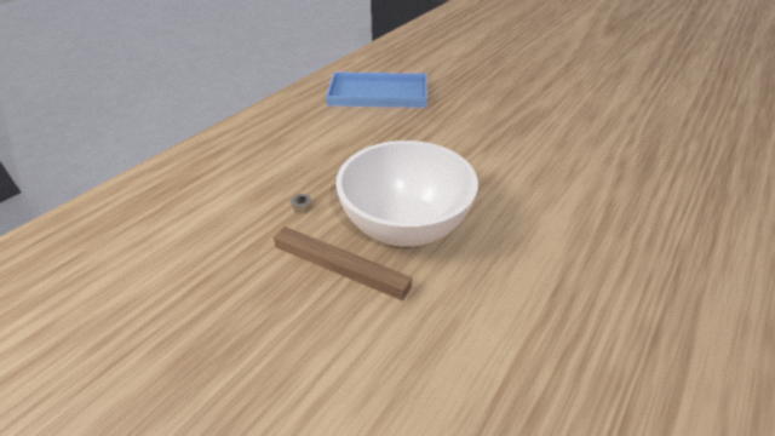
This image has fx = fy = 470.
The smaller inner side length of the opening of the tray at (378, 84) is 2 inches.
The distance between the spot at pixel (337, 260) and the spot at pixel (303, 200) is 3 inches.
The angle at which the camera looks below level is 42°.
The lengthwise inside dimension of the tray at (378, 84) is 3 inches.
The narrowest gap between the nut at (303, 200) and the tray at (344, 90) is 5 inches.
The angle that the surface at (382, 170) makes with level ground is 64°.
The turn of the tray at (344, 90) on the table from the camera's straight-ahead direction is 86°.
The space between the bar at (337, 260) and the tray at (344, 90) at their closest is 7 inches.
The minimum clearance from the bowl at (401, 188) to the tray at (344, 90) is 4 inches.
